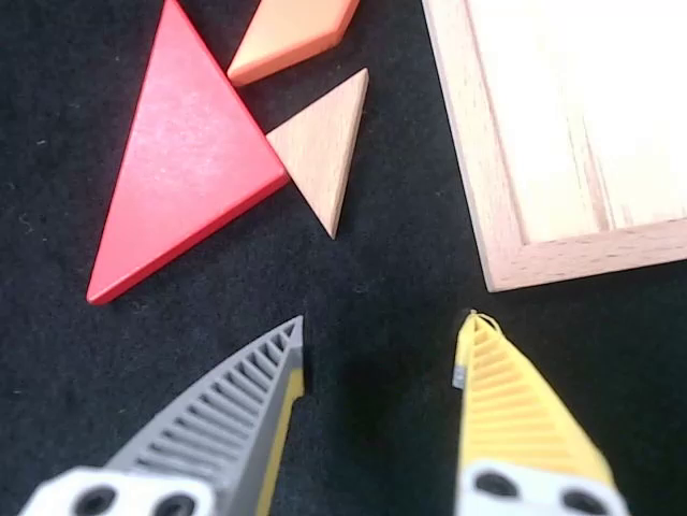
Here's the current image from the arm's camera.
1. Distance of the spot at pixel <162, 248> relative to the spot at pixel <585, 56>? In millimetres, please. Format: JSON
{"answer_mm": 128}
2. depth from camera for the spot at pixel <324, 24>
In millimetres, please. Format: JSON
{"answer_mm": 139}
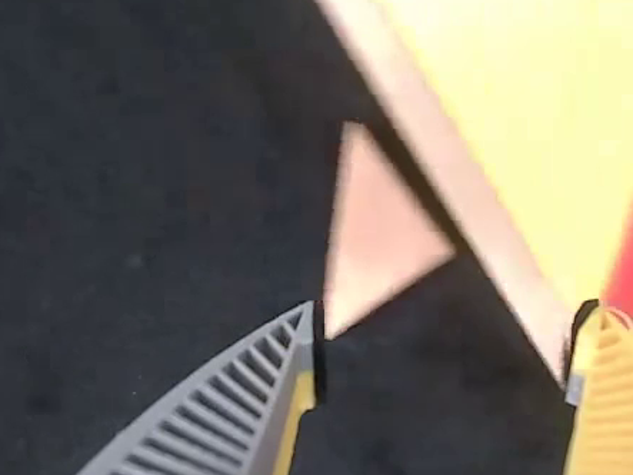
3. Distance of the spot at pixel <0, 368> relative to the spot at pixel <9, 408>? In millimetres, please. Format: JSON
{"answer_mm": 12}
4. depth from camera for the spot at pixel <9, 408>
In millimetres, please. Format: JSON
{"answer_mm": 185}
